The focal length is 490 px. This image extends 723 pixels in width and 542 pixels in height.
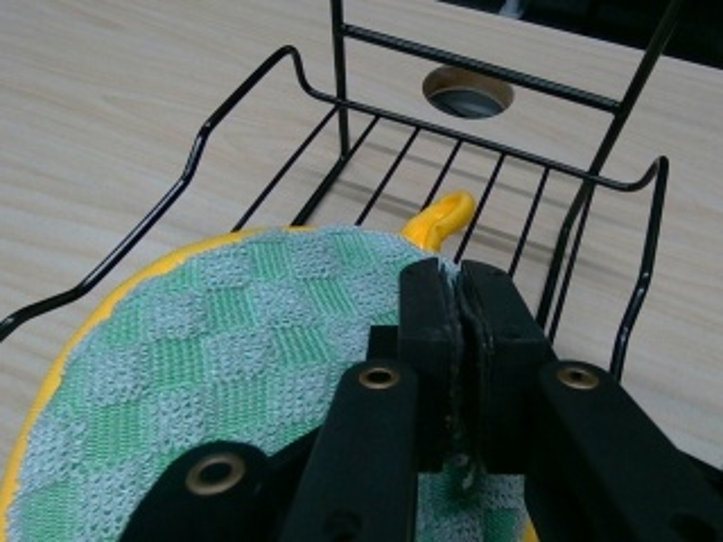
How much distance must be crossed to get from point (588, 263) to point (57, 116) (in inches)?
10.43

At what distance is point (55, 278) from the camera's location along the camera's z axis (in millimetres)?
201

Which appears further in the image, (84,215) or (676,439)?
(84,215)

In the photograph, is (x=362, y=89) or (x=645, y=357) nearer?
(x=645, y=357)

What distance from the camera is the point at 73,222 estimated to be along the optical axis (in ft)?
0.72

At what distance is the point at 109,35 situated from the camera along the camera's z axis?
0.993 ft

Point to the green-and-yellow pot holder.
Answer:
[233, 362]

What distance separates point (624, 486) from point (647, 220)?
0.640 ft

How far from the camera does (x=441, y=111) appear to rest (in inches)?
10.10

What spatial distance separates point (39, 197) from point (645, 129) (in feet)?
0.96

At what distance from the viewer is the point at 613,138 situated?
0.16 m

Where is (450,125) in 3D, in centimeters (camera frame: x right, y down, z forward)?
(4.6, -7.5, 25.0)

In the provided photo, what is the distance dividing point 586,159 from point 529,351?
194 mm

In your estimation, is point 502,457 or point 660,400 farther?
point 660,400

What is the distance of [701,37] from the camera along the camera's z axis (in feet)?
4.54

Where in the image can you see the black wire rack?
(267, 86)

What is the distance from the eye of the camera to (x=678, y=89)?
0.864 ft

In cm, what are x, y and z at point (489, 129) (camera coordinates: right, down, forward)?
(6.6, -7.2, 24.6)

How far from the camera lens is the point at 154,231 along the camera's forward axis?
21.4 cm
